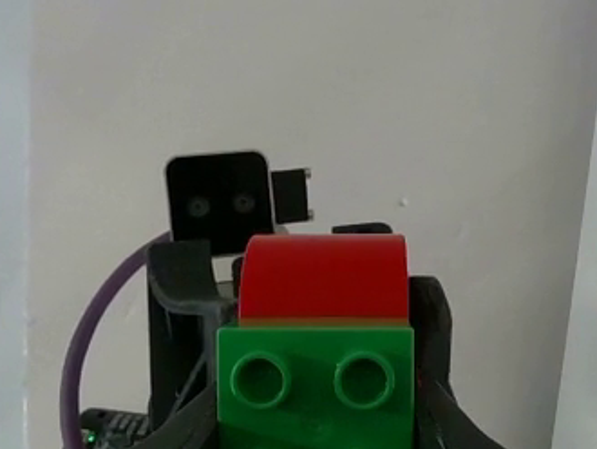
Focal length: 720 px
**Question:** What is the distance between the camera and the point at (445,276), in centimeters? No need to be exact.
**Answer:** 74 centimeters

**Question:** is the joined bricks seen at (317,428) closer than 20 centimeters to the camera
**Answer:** yes

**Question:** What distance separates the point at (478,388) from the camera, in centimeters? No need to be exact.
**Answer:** 75 centimeters

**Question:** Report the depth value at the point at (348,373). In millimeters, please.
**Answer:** 116 millimeters

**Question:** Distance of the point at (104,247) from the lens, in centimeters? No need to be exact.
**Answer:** 77 centimeters

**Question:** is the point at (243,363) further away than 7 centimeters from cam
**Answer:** yes

